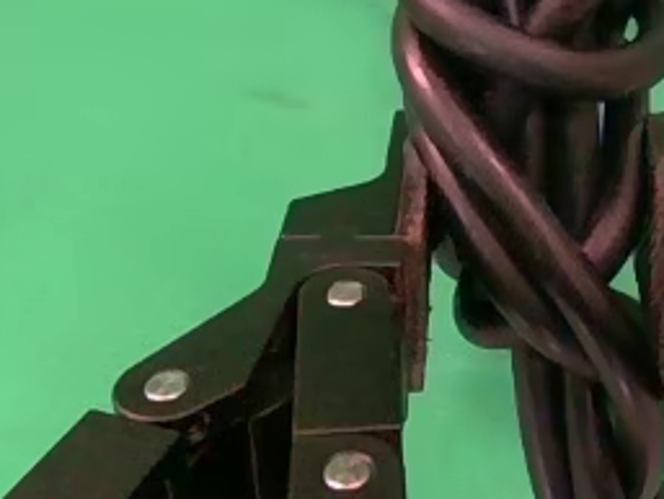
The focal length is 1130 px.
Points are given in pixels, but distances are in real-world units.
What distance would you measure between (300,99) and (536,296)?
0.111m

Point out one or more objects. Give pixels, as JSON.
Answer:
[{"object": "power cord", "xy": [525, 27]}]

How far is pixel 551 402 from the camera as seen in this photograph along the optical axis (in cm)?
15.3

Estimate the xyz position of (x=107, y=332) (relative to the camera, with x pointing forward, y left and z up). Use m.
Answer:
(0.275, 0.051, -0.019)

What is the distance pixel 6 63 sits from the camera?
0.254 m

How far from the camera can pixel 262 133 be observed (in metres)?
0.246

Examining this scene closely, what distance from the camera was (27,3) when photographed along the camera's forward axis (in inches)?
9.76

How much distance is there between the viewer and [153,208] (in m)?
0.259

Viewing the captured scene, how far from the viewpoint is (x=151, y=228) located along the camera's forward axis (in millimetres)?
262

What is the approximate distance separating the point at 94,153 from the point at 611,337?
0.150m

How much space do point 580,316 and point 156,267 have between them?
0.471ft

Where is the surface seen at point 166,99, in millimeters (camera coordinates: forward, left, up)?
(249, 35, 33)

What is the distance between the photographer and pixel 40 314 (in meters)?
0.277

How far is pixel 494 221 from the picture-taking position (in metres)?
0.140
